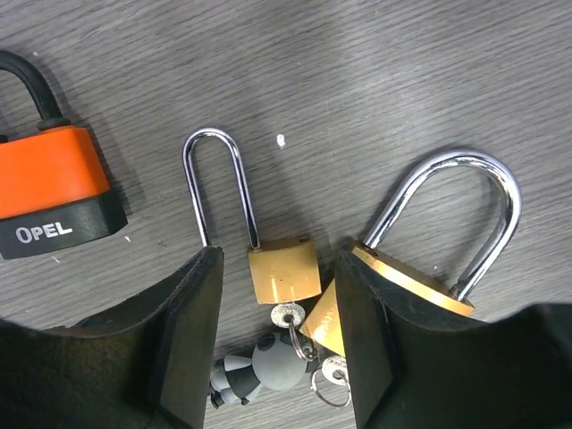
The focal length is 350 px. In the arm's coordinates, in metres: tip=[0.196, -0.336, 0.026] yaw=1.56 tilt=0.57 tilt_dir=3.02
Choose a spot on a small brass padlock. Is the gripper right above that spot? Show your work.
Small brass padlock: pixel (282, 272)
Spot straight below the gripper: (278, 258)
Offset right in the picture ~ 0.001 m
Offset up in the picture ~ -0.007 m
Picture right, in the arm's axes = (cos(yaw), sin(yaw)) = (cos(1.56), sin(1.56)) = (0.011, 1.000)
Picture up, in the arm's axes = (-sin(yaw), cos(yaw)) = (-1.000, 0.011)
Move = offset right * picture right + offset up * picture up = 0.001 * (0.011, 1.000) + (-0.007) * (-1.000, 0.011) = (0.007, 0.001) m
New position = tip + move = (0.196, -0.336) + (0.007, 0.001) = (0.203, -0.335) m
Length of the move = sqrt(0.007**2 + 0.001**2) = 0.007 m
Lined up (within 0.02 m)? 0.007 < 0.02, so yes
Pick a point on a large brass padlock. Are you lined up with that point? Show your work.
Large brass padlock: pixel (407, 272)
Spot straight below the gripper: (278, 258)
Offset right in the picture ~ 0.058 m
Offset up in the picture ~ -0.009 m
Picture right, in the arm's axes = (cos(yaw), sin(yaw)) = (cos(1.56), sin(1.56)) = (0.011, 1.000)
Picture up, in the arm's axes = (-sin(yaw), cos(yaw)) = (-1.000, 0.011)
Move = offset right * picture right + offset up * picture up = 0.058 * (0.011, 1.000) + (-0.009) * (-1.000, 0.011) = (0.010, 0.058) m
New position = tip + move = (0.196, -0.336) + (0.010, 0.058) = (0.206, -0.278) m
Length of the move = sqrt(0.010**2 + 0.058**2) = 0.059 m
Lined up (within 0.02 m)? 0.059 >= 0.02, so no
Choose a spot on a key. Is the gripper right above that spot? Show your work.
Key: pixel (287, 315)
Spot straight below the gripper: (278, 258)
Offset right in the picture ~ 0.003 m
Offset up in the picture ~ -0.032 m
Picture right, in the arm's axes = (cos(yaw), sin(yaw)) = (cos(1.56), sin(1.56)) = (0.011, 1.000)
Picture up, in the arm's axes = (-sin(yaw), cos(yaw)) = (-1.000, 0.011)
Move = offset right * picture right + offset up * picture up = 0.003 * (0.011, 1.000) + (-0.032) * (-1.000, 0.011) = (0.032, 0.003) m
New position = tip + move = (0.196, -0.336) + (0.032, 0.003) = (0.228, -0.333) m
Length of the move = sqrt(0.032**2 + 0.003**2) = 0.032 m
Lined up (within 0.02 m)? 0.032 >= 0.02, so no
